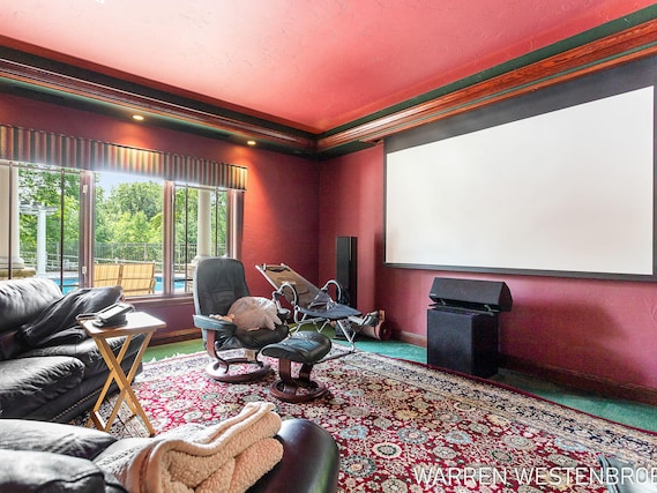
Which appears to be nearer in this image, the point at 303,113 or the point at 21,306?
the point at 21,306

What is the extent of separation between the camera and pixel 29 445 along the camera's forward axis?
2.25ft

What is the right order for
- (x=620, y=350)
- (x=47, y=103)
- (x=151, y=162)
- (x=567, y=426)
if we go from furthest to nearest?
(x=151, y=162)
(x=47, y=103)
(x=620, y=350)
(x=567, y=426)

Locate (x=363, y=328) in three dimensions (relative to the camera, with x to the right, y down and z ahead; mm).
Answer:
(468, 1119, 4970)

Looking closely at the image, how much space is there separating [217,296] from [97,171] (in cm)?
210

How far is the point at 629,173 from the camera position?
304 centimetres

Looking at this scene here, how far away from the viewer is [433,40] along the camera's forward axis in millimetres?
3192

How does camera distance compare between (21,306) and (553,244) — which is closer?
(21,306)

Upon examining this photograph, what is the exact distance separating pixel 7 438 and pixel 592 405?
11.9ft

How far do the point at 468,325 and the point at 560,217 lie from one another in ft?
4.28

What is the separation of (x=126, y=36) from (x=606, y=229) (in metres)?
4.42

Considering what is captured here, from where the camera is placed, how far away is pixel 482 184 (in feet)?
13.1

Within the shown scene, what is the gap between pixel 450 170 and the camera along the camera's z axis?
4257 mm

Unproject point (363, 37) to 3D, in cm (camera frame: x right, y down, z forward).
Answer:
(29, -179, 312)

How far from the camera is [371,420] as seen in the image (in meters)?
2.51

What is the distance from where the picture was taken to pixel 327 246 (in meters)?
6.00

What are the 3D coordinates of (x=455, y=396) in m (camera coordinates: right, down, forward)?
(1.02, 1.21, 2.97)

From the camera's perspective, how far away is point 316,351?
2.88 metres

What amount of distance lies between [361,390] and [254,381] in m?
0.95

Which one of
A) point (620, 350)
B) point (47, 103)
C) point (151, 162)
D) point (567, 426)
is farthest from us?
point (151, 162)

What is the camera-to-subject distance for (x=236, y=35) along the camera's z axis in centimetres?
308

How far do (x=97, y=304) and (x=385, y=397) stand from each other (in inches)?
97.1

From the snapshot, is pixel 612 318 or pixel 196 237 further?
pixel 196 237
